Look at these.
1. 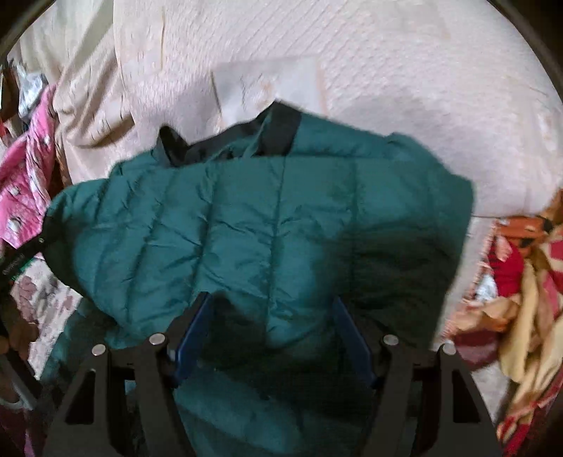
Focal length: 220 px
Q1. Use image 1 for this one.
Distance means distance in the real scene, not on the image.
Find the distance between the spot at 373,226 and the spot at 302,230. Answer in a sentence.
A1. The 3D distance between the spot at 373,226 and the spot at 302,230 comes to 4.4 cm.

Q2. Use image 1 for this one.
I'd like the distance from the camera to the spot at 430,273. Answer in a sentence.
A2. The z-distance from the camera to the spot at 430,273 is 10.2 cm.

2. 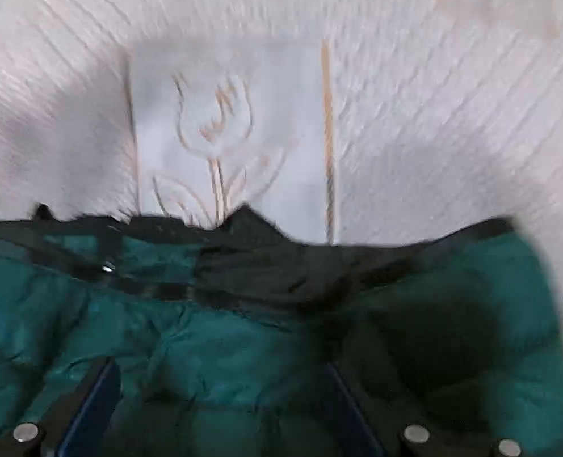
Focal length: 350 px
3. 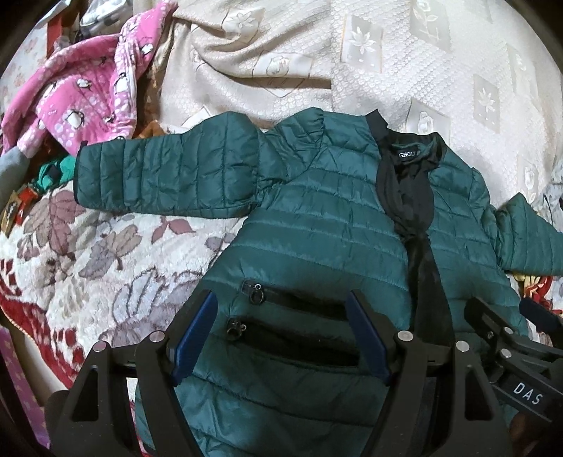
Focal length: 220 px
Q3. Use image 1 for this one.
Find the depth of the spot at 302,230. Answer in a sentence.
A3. The depth of the spot at 302,230 is 12.8 cm.

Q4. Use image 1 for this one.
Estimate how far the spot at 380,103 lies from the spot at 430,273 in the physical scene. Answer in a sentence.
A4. As the crow flies, the spot at 430,273 to the spot at 380,103 is 15.4 cm.

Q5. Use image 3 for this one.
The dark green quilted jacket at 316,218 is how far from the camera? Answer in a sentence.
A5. The dark green quilted jacket at 316,218 lies at roughly 27.5 cm from the camera.

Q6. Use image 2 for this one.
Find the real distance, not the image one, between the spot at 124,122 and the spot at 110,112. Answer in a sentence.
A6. The spot at 124,122 and the spot at 110,112 sit about 1.0 cm from each other.

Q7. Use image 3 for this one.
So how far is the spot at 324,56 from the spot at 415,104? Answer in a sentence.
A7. A string stretched from the spot at 324,56 to the spot at 415,104 would measure 20.0 cm.

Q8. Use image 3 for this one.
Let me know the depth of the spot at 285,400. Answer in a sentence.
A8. The distance from the camera to the spot at 285,400 is 12.1 cm.

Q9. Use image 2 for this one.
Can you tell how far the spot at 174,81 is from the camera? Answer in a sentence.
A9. Seen from the camera, the spot at 174,81 lies at a depth of 16.9 cm.

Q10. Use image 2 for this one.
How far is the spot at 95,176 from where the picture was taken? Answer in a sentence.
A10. The depth of the spot at 95,176 is 17.9 cm.

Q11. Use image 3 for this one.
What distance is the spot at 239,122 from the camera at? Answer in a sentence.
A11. Along the camera's viewing axis, the spot at 239,122 is 29.2 cm out.

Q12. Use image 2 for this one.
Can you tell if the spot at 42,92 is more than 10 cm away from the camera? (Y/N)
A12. Y

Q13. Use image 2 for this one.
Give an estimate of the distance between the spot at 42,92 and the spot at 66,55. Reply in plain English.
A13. Straight-line distance, the spot at 42,92 to the spot at 66,55: 2.6 cm.

